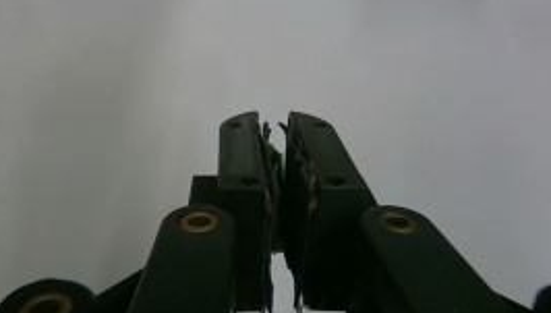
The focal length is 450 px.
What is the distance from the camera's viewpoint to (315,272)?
8.3 cm

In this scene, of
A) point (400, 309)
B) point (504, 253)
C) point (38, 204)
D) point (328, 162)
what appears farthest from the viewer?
point (504, 253)

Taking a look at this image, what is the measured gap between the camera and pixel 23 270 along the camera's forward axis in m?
0.165

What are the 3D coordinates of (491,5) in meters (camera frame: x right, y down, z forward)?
(0.111, -0.078, 0.240)

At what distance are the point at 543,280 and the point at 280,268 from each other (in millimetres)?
110

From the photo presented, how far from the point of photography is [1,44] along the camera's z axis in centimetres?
19.0

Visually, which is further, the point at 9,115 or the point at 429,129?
the point at 429,129

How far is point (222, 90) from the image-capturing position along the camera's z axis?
20.2 centimetres

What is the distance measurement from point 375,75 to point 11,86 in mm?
166

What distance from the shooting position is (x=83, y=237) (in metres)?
0.172

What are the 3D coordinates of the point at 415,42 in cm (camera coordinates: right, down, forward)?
(6.8, -5.6, 22.6)

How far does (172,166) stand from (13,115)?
0.073 metres

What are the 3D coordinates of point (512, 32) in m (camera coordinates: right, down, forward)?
(0.119, -0.063, 0.237)

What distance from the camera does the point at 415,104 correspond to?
0.705ft

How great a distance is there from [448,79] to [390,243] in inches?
6.77

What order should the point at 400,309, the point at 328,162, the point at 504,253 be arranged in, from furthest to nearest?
1. the point at 504,253
2. the point at 328,162
3. the point at 400,309

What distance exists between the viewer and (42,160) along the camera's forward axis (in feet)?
0.585

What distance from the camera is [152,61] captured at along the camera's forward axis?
20.0 cm

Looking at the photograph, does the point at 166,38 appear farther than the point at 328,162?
Yes

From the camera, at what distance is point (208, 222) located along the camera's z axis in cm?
7.4

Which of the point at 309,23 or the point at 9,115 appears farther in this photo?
the point at 309,23

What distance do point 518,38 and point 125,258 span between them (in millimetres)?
216

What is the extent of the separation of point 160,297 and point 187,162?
0.441ft
